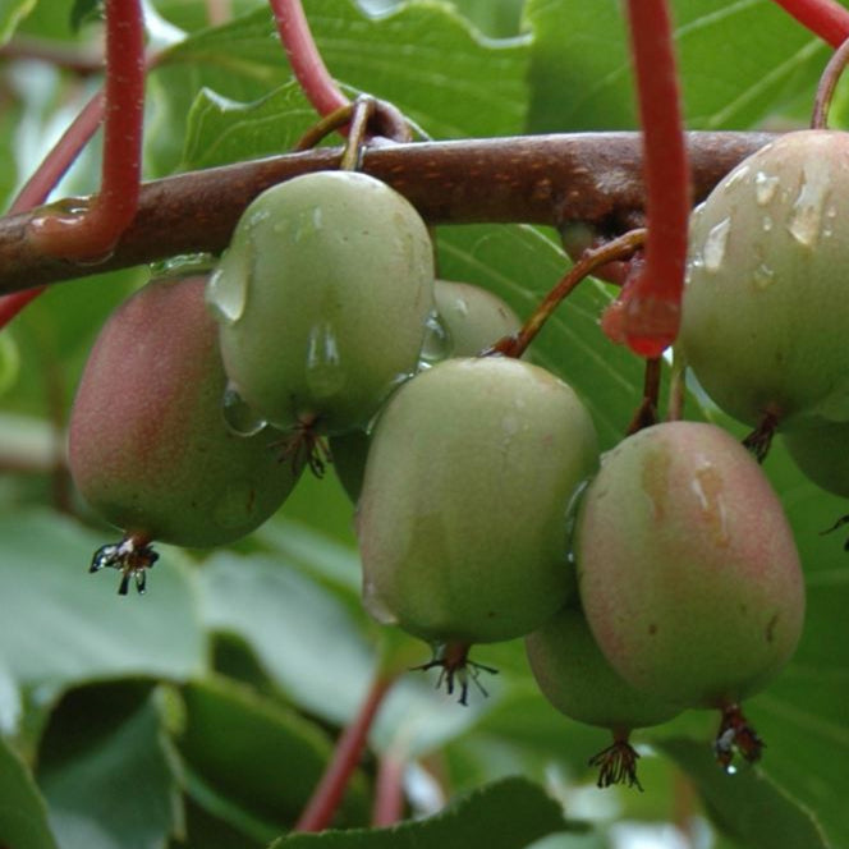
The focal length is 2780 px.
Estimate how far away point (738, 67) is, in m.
0.378
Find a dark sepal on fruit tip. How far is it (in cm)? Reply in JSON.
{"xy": [455, 669], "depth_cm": 25.9}
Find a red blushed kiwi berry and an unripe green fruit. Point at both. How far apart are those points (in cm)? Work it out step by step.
Red blushed kiwi berry: at (689, 568), depth ≈ 24.4 cm
Unripe green fruit: at (472, 500), depth ≈ 24.8 cm
Gap in the image plane ≈ 2.0 cm
Depth gap = 24.8 − 24.4 = 0.4 cm
Straight-line distance = √(gap in the image plane² + depth gap²) = √(2.0² + 0.4²) = 2.0 cm
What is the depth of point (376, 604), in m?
0.255
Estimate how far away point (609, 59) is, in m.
0.377
